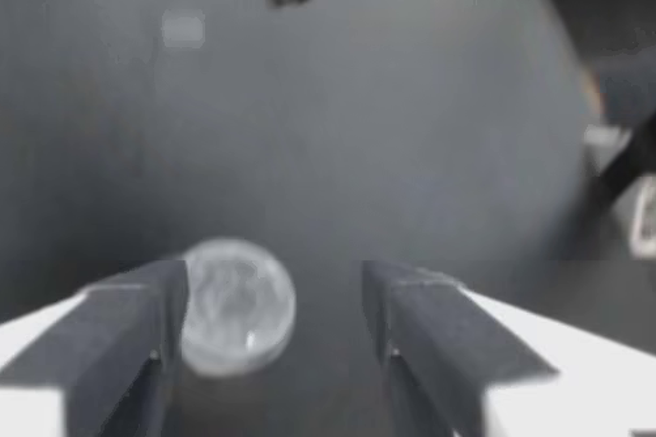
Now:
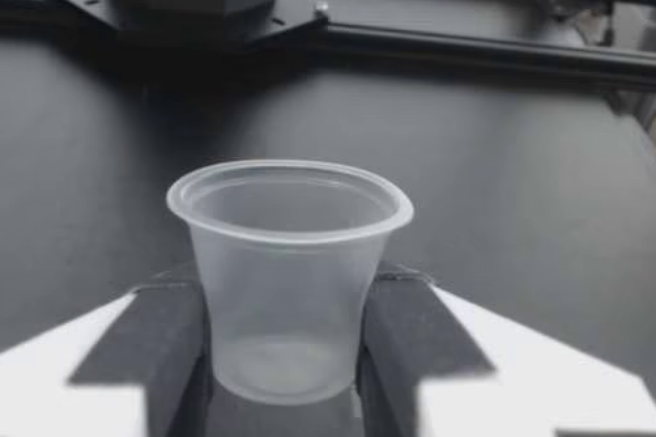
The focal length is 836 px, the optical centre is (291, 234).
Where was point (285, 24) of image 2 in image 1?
out of view
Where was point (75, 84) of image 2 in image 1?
out of view
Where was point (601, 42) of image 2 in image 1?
out of view
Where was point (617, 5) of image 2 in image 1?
out of view
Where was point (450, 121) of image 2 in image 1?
out of view
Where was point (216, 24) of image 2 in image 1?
out of view
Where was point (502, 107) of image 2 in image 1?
out of view
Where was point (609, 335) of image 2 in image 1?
out of view
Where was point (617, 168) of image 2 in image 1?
out of view
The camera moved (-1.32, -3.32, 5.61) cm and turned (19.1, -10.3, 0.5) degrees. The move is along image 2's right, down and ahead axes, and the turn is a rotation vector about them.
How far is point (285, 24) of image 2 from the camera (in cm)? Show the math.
Match in image 1: out of view, so can't triangulate
Depth by eye ≈ 57.1 cm
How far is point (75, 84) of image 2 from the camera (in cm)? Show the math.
Match in image 1: out of view, so can't triangulate
Depth by eye ≈ 51.9 cm
